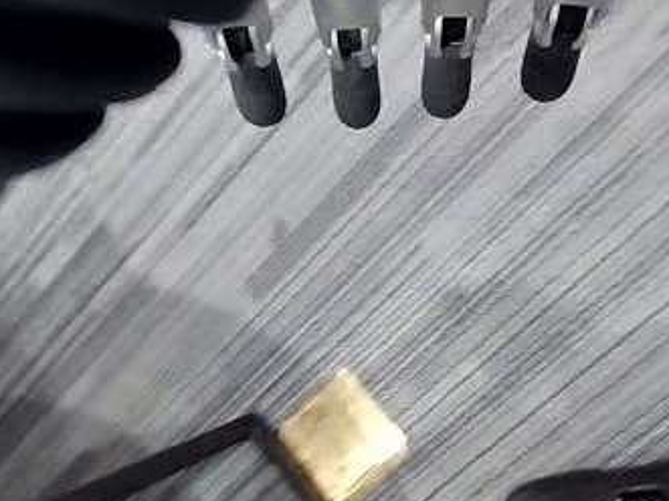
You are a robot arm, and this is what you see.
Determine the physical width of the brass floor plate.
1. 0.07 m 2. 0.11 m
2
